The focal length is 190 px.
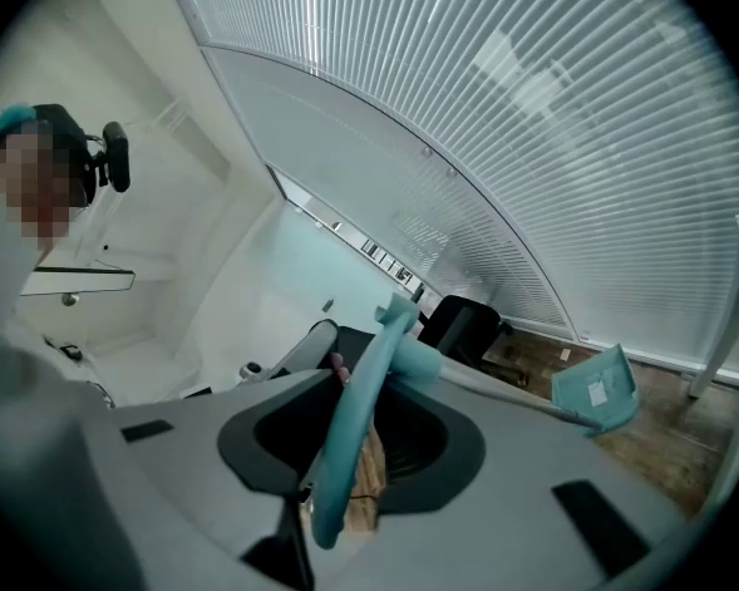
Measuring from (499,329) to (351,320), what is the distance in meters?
1.630

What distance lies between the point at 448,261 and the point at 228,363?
2.765 metres

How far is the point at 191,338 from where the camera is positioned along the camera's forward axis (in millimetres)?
1968

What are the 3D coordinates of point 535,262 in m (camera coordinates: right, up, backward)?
(0.599, 0.106, -0.556)

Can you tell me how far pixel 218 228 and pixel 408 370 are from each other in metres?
2.865

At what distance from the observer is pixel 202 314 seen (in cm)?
199.6

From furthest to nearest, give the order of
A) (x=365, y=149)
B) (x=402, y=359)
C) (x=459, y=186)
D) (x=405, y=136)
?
1. (x=365, y=149)
2. (x=459, y=186)
3. (x=405, y=136)
4. (x=402, y=359)

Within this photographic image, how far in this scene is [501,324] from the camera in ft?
3.633

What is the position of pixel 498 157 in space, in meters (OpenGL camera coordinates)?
(0.322, 0.329, -0.343)

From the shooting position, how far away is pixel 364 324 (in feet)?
7.751

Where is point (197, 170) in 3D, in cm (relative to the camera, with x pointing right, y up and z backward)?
(-203.0, 145.0, -145.0)

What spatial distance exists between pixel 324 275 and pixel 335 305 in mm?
392

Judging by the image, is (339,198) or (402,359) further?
(339,198)

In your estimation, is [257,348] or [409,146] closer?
[409,146]

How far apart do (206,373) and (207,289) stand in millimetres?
1179

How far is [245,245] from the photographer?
2.044 m

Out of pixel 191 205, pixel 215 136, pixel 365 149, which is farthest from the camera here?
pixel 191 205

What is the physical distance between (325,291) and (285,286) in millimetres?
497

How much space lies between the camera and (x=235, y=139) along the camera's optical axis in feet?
3.510

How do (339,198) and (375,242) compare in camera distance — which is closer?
(339,198)

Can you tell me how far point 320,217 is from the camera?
2.188 metres

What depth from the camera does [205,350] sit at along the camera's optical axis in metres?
2.015

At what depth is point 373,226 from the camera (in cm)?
126.6
